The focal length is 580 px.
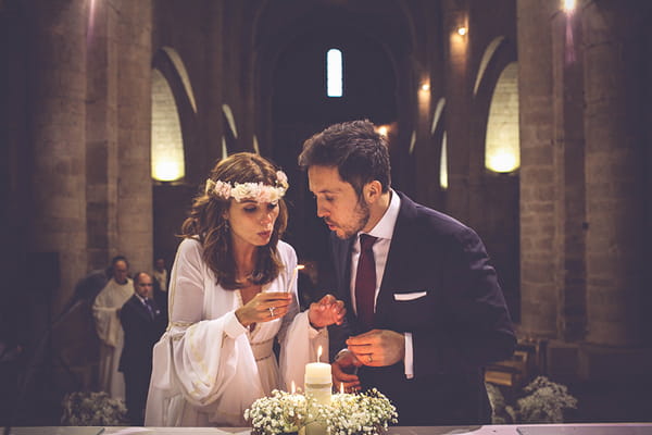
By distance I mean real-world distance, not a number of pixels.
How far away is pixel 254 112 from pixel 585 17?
17645 millimetres

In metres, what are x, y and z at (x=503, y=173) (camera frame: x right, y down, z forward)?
(4.06, -1.01, 13.29)

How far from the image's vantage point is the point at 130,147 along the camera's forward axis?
28.1 feet

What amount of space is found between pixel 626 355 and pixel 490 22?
7784 millimetres

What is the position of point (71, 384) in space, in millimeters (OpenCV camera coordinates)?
(-2918, 1910, 6652)

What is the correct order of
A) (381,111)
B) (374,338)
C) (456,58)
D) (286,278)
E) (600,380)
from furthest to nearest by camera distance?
(381,111)
(456,58)
(600,380)
(286,278)
(374,338)

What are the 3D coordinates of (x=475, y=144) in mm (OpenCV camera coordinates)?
(3458, -1698, 13445)

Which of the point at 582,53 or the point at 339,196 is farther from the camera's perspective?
the point at 582,53

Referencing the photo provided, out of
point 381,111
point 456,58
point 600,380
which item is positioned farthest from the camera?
point 381,111

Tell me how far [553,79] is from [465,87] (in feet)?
19.8

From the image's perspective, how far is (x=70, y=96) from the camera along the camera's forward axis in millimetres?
7008

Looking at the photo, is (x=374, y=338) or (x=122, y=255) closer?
(x=374, y=338)

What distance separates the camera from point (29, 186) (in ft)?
22.7

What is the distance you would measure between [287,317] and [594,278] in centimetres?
569

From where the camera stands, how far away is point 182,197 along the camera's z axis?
1399 centimetres

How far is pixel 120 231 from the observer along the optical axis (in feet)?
27.3

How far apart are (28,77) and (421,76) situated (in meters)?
15.8

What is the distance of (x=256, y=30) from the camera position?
2361 centimetres

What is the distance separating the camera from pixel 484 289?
2107mm

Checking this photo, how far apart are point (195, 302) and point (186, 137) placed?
12.4m

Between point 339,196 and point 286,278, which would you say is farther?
point 286,278

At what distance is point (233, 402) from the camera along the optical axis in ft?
7.81

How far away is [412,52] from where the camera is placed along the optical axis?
23297 mm
